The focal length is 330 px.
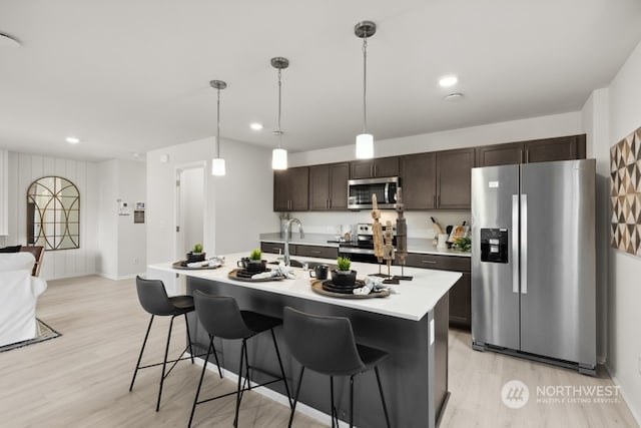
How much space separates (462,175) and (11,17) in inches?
159

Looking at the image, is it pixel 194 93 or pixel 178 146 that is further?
pixel 178 146

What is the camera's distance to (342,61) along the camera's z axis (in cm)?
233

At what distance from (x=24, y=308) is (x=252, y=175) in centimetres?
304

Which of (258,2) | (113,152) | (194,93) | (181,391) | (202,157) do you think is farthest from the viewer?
(113,152)

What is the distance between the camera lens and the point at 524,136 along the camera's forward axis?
372 cm

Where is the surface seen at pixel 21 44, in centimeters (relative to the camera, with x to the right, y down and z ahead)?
(-191, -108, 208)

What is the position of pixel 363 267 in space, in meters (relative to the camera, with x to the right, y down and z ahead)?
(0.34, 0.42, 2.61)

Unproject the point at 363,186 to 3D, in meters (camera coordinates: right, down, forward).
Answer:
(0.60, -0.38, 4.60)

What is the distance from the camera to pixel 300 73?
252 cm

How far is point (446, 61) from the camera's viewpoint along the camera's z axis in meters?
2.33

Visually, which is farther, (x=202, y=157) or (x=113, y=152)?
(x=113, y=152)

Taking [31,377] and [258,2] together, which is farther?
[31,377]

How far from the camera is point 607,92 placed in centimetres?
278

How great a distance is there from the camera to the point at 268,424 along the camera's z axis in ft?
6.71

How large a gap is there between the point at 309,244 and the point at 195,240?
2207mm

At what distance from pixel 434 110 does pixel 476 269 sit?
1.64 m

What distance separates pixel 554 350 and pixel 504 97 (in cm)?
226

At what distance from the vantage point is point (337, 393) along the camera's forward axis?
79.7 inches

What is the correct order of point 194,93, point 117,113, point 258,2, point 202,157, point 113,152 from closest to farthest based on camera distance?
point 258,2, point 194,93, point 117,113, point 202,157, point 113,152

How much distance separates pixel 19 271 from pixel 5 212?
3298mm

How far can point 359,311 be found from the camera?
1928 millimetres

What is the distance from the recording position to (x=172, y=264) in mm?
2652
